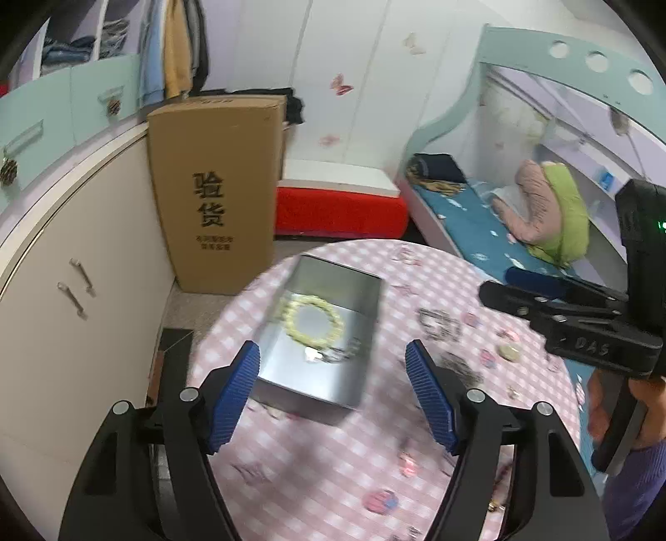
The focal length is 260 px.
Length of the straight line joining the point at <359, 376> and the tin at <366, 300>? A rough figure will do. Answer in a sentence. The distance separating the point at <359, 376> and the tin at <366, 300> is roughly 10 cm.
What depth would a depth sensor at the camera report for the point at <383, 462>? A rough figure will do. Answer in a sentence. The point at <383, 462> sits 19 cm from the camera.
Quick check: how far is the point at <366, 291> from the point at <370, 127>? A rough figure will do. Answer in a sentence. Taking depth into account, the point at <366, 291> and the point at <370, 127> are 141 cm apart.
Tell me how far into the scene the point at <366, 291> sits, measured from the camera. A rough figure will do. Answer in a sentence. The z-distance from the camera to the point at <366, 291> is 28 cm.
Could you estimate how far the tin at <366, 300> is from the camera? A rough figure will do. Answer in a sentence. The distance between the lens and the tin at <366, 300> is 29 cm.
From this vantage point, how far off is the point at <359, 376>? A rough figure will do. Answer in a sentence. From the look of it, the point at <359, 376> is 22 cm from the camera.
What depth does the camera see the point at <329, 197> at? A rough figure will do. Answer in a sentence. The point at <329, 197> is at a depth of 126 cm.
